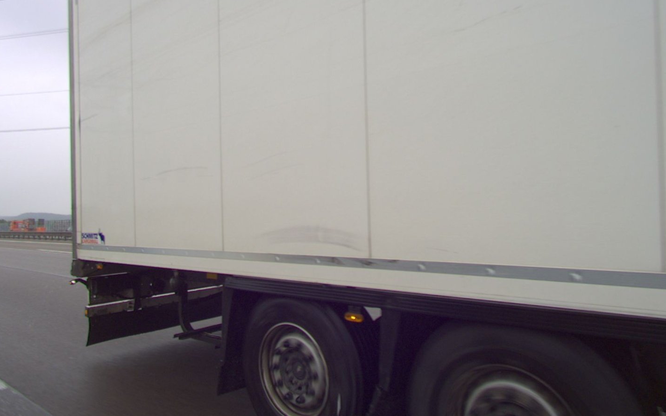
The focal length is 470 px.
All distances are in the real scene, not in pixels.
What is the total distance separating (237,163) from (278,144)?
41cm

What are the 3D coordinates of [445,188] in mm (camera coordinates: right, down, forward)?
(508, -85, 2133)

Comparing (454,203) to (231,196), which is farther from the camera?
(231,196)

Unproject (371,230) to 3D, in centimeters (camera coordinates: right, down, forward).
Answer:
(19, 11, 237)

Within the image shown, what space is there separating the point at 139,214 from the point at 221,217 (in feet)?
3.59

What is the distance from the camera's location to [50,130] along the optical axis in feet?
16.3

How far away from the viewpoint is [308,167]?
259 cm

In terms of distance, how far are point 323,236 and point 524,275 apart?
108 centimetres

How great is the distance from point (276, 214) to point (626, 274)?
1.79 meters

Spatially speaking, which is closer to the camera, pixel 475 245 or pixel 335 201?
pixel 475 245

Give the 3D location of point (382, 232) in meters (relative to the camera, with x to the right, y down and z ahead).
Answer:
(0.24, 0.12, 2.31)

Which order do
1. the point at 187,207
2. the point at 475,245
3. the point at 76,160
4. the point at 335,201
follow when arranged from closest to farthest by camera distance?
the point at 475,245
the point at 335,201
the point at 187,207
the point at 76,160

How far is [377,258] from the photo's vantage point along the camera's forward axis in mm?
2345

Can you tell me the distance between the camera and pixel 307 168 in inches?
103

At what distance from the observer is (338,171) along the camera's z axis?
97.5 inches

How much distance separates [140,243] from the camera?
148 inches

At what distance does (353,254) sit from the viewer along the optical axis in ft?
7.99

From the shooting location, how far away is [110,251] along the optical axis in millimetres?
3923

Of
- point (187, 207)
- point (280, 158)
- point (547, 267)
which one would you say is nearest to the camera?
point (547, 267)

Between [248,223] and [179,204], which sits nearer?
[248,223]

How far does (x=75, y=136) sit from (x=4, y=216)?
2.02 meters

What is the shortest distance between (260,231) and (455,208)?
1.28m

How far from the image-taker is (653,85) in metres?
1.66
